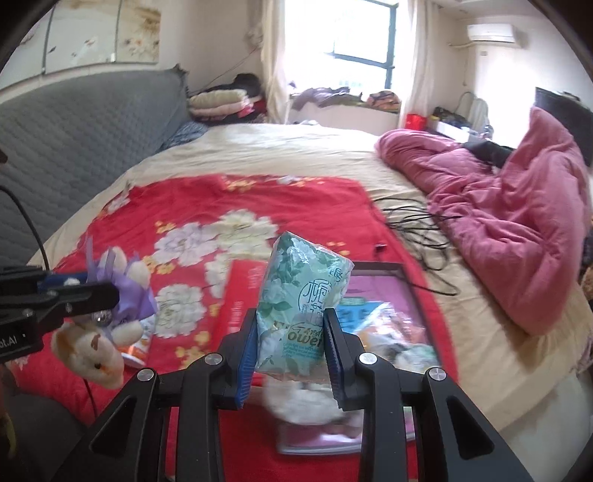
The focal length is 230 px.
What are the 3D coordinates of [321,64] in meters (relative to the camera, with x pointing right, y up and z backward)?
(0.369, 2.610, -2.664)

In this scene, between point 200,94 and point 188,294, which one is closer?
point 188,294

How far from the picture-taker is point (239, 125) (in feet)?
5.34

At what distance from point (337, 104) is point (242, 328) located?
3057mm

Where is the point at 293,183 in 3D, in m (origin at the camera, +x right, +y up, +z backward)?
(-0.010, 0.180, -0.713)

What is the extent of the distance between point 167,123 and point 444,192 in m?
1.65

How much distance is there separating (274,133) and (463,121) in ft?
9.18

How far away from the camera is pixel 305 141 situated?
125.8 centimetres

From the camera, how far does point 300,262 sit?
0.383ft

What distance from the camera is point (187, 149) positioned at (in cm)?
110.4

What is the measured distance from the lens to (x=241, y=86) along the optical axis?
82.11 inches

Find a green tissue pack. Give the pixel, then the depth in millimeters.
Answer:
(301,305), 106 millimeters

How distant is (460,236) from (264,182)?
0.59 m

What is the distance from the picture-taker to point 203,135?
141.4 cm

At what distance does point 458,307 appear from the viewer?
0.36 meters

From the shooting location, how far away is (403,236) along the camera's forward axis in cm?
53.8

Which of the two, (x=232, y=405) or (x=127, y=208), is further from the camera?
(x=127, y=208)

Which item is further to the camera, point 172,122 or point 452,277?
point 172,122
